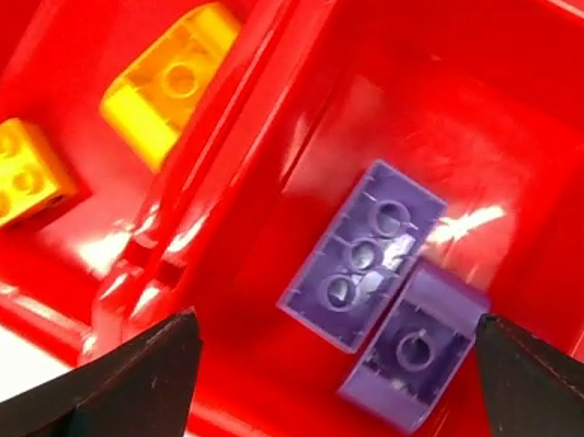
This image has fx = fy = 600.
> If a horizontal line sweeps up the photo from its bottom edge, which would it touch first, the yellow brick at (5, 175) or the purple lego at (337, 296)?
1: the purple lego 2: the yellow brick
1: the purple lego
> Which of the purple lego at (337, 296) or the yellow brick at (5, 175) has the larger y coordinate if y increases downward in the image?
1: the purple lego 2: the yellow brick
1: the purple lego
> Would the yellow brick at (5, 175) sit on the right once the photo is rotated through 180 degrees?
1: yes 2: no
1: yes
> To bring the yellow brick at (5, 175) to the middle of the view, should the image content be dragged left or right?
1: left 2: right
2: right
